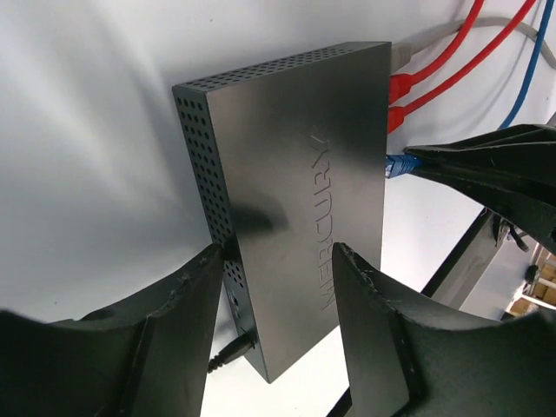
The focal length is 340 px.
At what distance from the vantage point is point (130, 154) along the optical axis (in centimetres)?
11.9

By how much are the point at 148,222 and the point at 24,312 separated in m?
0.049

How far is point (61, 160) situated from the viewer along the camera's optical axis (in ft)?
0.346

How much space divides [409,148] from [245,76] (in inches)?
5.87

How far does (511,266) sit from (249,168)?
0.730 m

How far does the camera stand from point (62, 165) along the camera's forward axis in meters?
0.106

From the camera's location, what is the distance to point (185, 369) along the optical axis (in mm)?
92

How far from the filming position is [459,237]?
39.9cm

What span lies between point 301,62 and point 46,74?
8.5cm

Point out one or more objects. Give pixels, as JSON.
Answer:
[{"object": "black cord", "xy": [229, 352]}]

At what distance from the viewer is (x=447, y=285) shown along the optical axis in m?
0.424

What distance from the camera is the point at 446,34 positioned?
8.84 inches

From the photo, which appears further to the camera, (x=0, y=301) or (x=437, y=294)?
(x=437, y=294)

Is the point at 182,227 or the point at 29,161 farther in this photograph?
the point at 182,227

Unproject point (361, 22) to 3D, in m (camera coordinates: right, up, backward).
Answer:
(0.041, 0.096, -0.171)

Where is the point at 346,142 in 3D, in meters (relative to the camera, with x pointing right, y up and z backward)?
(0.030, 0.032, -0.158)

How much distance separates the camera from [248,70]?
12.8 centimetres
